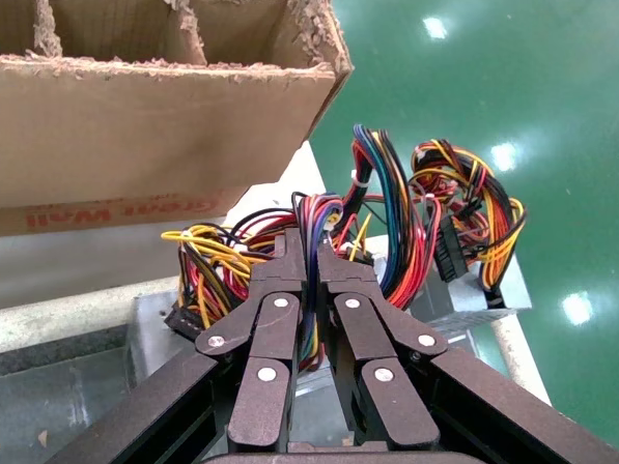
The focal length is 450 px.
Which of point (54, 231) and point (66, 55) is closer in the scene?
point (66, 55)

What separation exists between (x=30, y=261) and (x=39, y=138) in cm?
22.1

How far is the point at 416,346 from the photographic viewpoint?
0.099 meters

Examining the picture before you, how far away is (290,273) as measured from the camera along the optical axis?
0.132 metres

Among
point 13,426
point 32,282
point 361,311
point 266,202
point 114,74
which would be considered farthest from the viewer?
point 266,202

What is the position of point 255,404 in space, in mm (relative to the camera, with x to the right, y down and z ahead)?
(-10, 31, 81)

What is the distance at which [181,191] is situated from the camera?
0.375 meters

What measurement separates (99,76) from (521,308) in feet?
1.145

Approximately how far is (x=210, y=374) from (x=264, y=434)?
2.2 cm

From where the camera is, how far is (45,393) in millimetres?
329

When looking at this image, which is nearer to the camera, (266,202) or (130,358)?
(130,358)

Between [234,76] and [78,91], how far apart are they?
0.307 feet

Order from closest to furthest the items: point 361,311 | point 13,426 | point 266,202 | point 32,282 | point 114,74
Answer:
1. point 361,311
2. point 114,74
3. point 13,426
4. point 32,282
5. point 266,202

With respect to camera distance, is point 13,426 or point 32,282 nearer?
point 13,426

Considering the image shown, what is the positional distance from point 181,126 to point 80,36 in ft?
0.394

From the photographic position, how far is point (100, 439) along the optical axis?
72 millimetres

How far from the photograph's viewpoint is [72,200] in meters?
0.333

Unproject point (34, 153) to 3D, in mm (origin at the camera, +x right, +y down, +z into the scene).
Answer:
(-176, -50, 278)

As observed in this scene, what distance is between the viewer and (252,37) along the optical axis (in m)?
0.393

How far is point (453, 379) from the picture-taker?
0.091m

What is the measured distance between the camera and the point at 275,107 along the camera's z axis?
324mm

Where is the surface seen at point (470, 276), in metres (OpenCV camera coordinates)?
(0.122, 0.034, 0.354)
